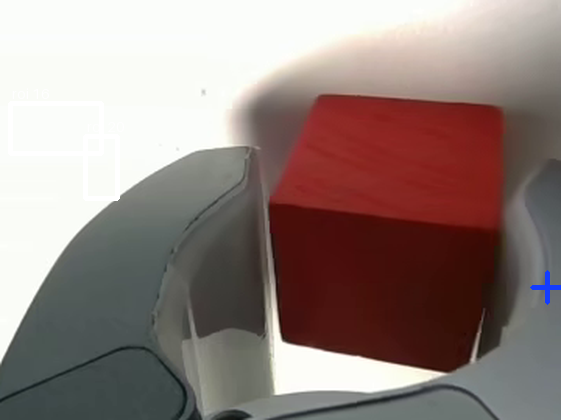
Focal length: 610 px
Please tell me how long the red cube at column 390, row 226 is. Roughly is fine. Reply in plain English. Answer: The maximum extent of the red cube at column 390, row 226 is roughly 54 mm.
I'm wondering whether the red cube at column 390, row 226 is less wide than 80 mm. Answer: yes
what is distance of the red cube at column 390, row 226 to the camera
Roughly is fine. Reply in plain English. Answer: The range from the camera to the red cube at column 390, row 226 is 101 mm.
